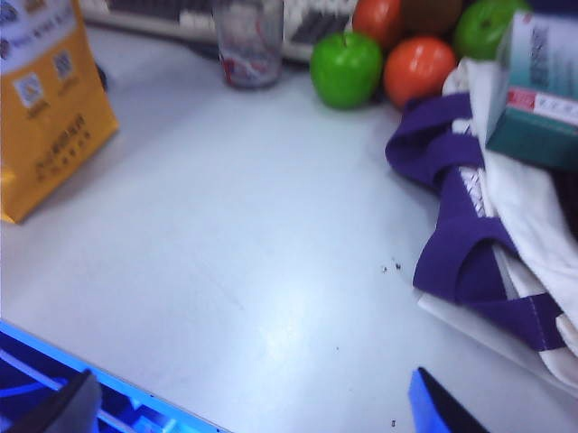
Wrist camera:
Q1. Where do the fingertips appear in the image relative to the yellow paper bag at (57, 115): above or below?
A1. The fingertips appear below the yellow paper bag at (57, 115) in the image.

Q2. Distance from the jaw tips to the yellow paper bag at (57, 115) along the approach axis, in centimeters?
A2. 26.4cm from the fingertips.

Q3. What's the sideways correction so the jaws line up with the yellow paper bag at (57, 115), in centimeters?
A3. Looks like 19.0cm to the left.

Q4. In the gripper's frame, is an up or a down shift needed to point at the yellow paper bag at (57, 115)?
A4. Shift down.

